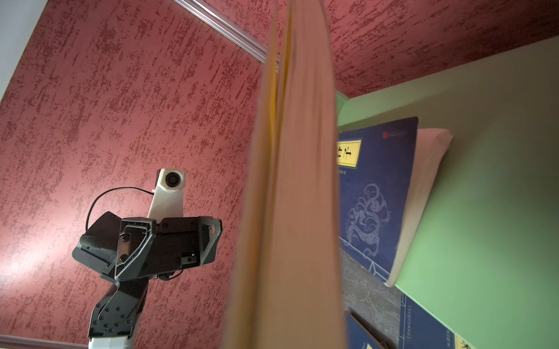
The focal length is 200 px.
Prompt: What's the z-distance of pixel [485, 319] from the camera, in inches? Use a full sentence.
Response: The distance from the camera to pixel [485, 319] comes out to 4.4 inches.

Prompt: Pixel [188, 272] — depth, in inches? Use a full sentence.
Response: The camera sees pixel [188, 272] at a depth of 26.0 inches.

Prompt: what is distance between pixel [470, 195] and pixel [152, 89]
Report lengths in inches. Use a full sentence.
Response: From pixel [470, 195] to pixel [152, 89] it is 27.7 inches.

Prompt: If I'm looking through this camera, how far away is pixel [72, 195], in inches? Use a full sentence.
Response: The range from the camera to pixel [72, 195] is 21.5 inches.

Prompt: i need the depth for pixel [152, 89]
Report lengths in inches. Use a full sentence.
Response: The estimated depth of pixel [152, 89] from the camera is 22.6 inches.

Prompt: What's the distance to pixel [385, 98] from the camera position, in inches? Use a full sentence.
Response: The distance between the lens and pixel [385, 98] is 10.2 inches.

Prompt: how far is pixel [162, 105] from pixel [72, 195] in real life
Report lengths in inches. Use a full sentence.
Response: Pixel [72, 195] and pixel [162, 105] sit about 13.3 inches from each other.

